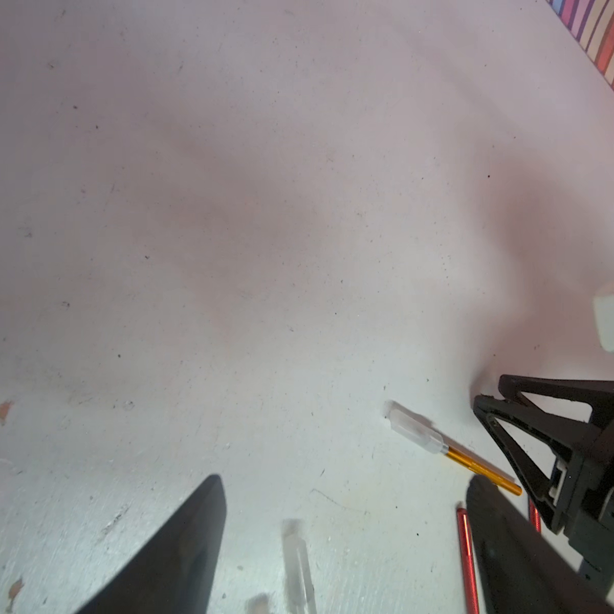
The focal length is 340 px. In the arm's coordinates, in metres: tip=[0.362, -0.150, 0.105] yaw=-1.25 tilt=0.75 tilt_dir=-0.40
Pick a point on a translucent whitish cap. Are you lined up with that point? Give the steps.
Translucent whitish cap: pixel (406, 423)
Where the gripper would land if lowered straight down: (249, 421)
Error right in the picture: about 0.101 m
Error up in the picture: about -0.014 m
Picture right, in the arm's axes = (cos(yaw), sin(yaw)) = (cos(-1.25), sin(-1.25)) = (0.315, -0.949)
Picture up, in the arm's axes = (-sin(yaw), cos(yaw)) = (0.949, 0.315)
Move = error right * picture right + error up * picture up = 0.101 * (0.315, -0.949) + (-0.014) * (0.949, 0.315) = (0.019, -0.100) m
New position = tip + move = (0.362, -0.150) + (0.019, -0.100) = (0.381, -0.250) m
Length of the move = sqrt(0.019^2 + (-0.100)^2) = 0.102 m
Lined up (within 0.02 m)? 0.102 >= 0.02, so no
